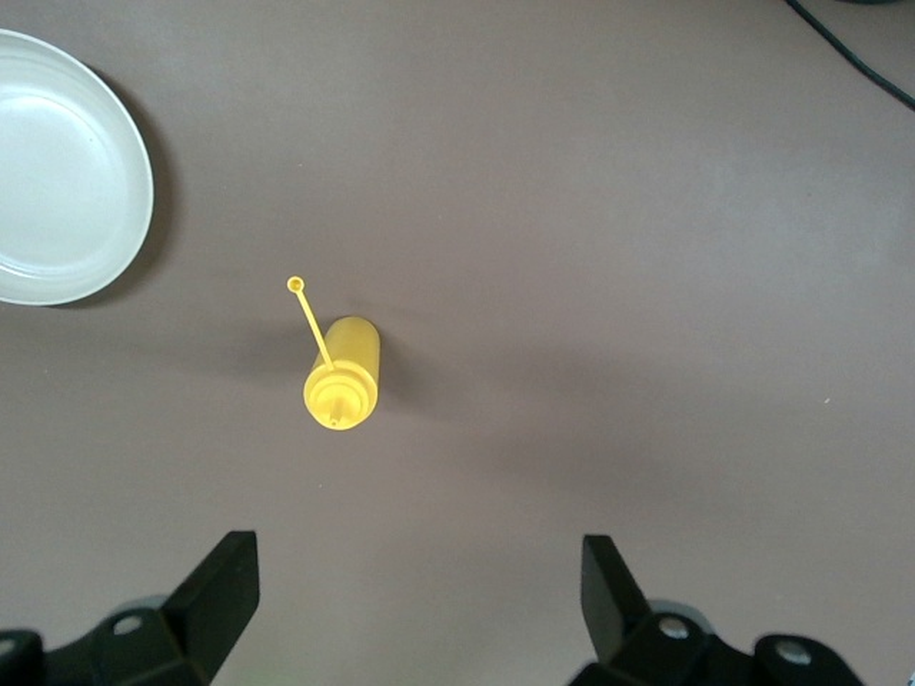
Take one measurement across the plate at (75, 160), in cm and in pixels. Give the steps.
Actual size: about 17.9 cm
Edge pixels: (76, 60), (76, 299)
Apparent size = 299 - 60 = 239 px
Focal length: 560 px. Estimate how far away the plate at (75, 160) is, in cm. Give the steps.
Depth = focal length * actual size / apparent size = 560 * 17.9 / 239 = 41.9 cm
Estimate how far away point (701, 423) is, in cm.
54.7
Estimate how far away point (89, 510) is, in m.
0.515
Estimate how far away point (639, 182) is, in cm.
48.1
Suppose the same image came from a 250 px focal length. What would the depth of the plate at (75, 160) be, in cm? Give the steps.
Depth = focal length * actual size / apparent size = 250 * 17.9 / 239 = 18.7 cm
